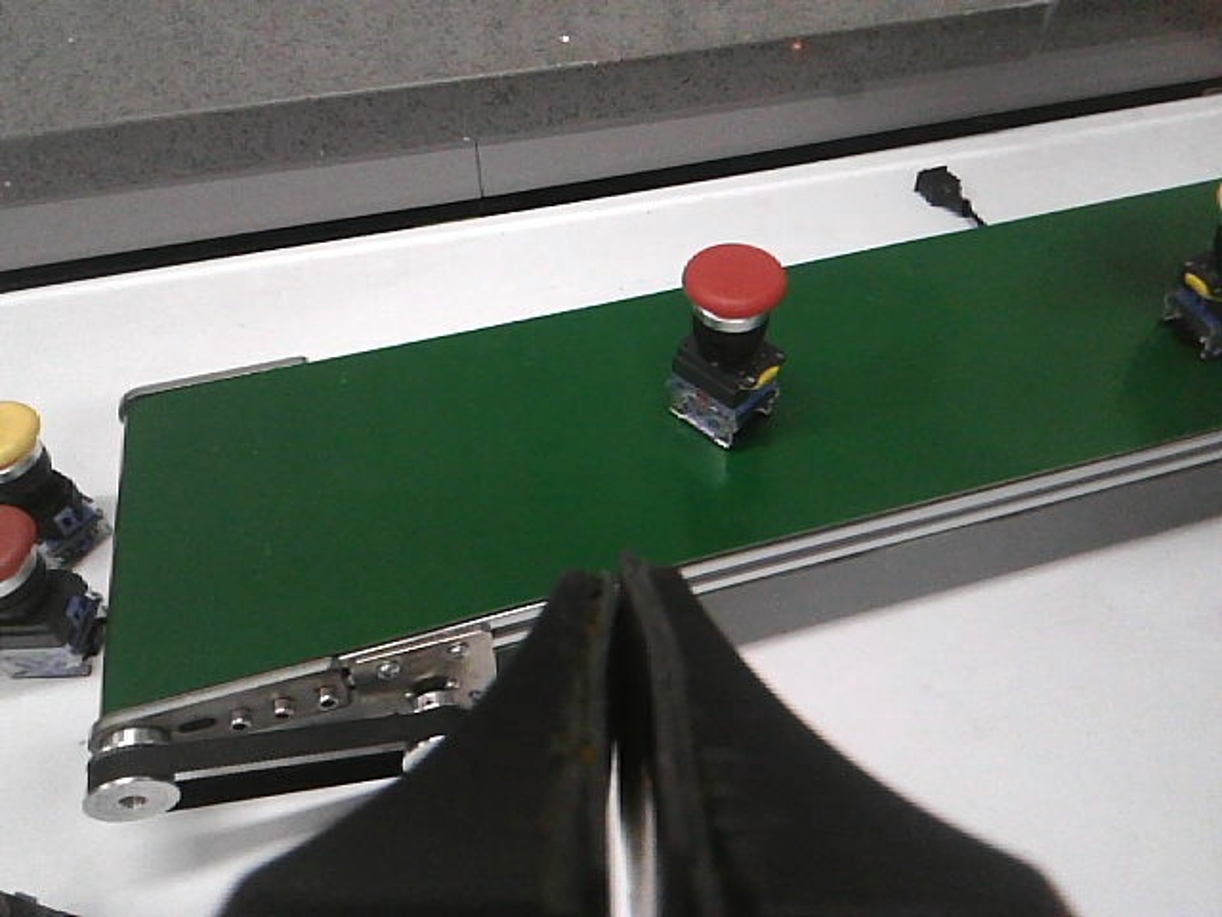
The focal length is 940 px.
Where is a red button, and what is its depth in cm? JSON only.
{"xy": [736, 281], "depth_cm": 32.8}
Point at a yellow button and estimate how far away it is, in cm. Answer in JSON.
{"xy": [20, 419], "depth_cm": 39.4}
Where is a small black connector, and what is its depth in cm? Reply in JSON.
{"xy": [940, 186], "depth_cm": 61.7}
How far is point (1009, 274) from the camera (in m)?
0.46
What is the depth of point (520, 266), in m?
0.58
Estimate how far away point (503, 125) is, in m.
0.57
